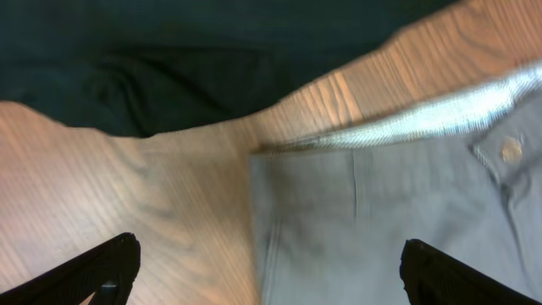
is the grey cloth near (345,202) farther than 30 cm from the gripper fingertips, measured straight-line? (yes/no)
No

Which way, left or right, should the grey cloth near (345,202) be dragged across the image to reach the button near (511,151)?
Right

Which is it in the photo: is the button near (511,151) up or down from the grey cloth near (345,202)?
Up

